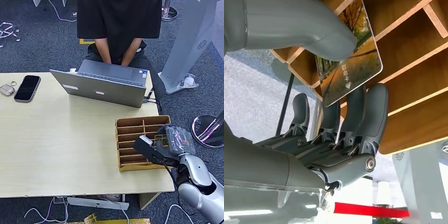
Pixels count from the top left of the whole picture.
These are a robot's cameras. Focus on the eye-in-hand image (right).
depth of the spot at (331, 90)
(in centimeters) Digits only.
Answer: 14
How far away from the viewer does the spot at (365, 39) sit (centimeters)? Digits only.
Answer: 12
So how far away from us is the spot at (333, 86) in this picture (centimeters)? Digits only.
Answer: 14
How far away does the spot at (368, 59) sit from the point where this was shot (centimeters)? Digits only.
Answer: 12
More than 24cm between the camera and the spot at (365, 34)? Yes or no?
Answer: No.
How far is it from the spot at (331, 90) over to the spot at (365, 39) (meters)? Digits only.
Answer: 0.04
